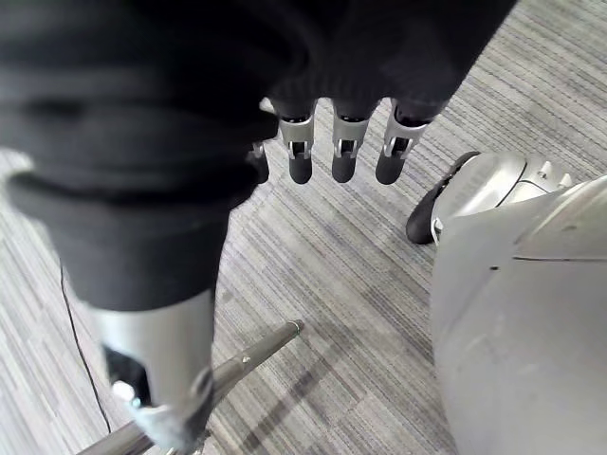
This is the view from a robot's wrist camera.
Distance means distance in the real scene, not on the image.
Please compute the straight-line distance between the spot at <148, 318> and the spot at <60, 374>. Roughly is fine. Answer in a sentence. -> They're about 46 in apart.
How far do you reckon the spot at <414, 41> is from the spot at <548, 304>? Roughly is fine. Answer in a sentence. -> It comes to 5 in.
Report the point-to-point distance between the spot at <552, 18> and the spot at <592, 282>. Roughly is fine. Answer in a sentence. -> My estimate is 25 in.
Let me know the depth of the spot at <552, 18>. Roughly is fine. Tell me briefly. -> Looks like 19 in.
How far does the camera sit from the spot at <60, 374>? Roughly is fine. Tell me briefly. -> Maybe 36 in.
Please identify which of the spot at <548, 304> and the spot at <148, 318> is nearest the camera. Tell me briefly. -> the spot at <148, 318>
